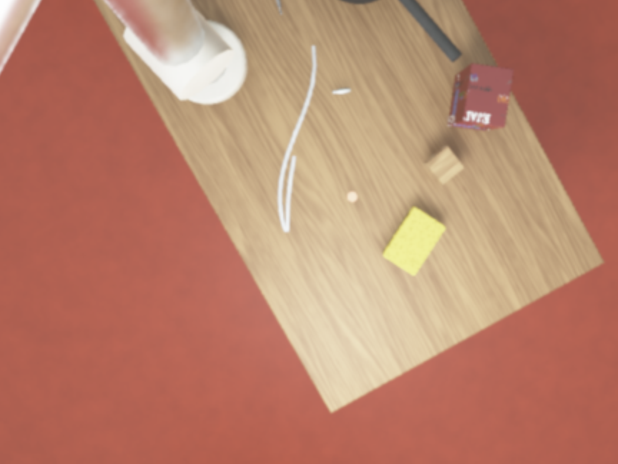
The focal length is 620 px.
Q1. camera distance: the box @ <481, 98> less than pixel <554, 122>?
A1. yes

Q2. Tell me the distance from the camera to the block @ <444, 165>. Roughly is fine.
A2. 1.07 m

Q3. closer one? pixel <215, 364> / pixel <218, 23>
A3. pixel <218, 23>

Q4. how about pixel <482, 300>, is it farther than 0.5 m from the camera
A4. yes

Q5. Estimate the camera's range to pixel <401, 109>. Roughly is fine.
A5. 1.11 m

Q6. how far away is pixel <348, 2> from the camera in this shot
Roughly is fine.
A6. 1.08 m

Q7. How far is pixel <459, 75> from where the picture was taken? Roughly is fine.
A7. 1.04 m

